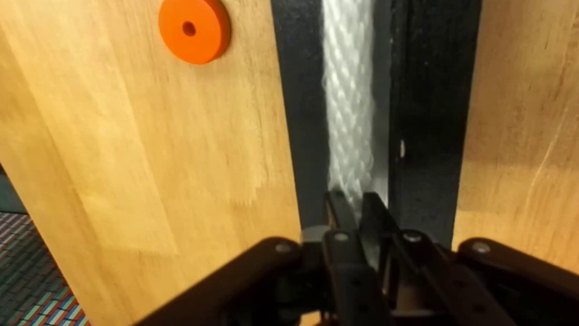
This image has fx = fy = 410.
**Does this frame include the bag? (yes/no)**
No

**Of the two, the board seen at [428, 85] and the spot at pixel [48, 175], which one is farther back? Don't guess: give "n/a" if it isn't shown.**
spot at pixel [48, 175]

